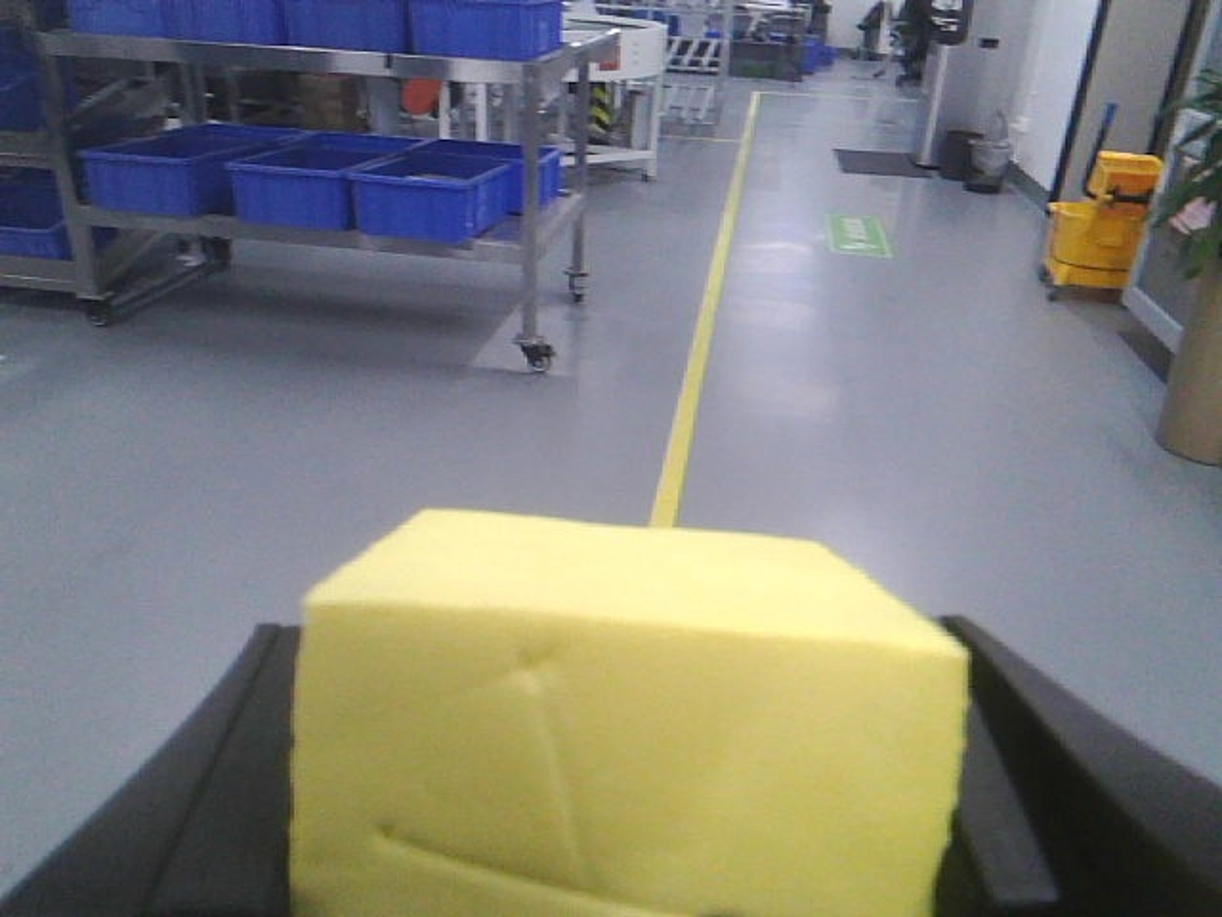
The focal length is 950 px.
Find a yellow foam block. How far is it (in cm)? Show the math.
Pixel: (558, 717)
Endpoints: (294, 713), (963, 713)
Size in the image = 963 - 294 = 669 px
True size ≈ 5.5 cm
Distance from the camera = focal length × true size / size in the image = 950 × 5.5 / 669 = 7.8 cm
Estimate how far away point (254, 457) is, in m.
2.262
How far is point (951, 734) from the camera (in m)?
0.080
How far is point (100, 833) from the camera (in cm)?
7.5
